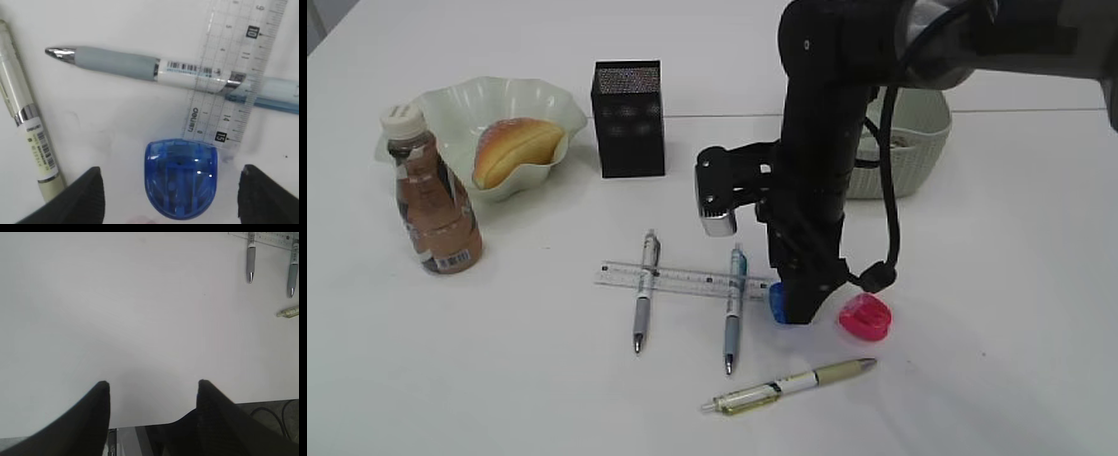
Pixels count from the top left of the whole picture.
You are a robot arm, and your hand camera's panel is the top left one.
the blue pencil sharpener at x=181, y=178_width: 3.6 cm
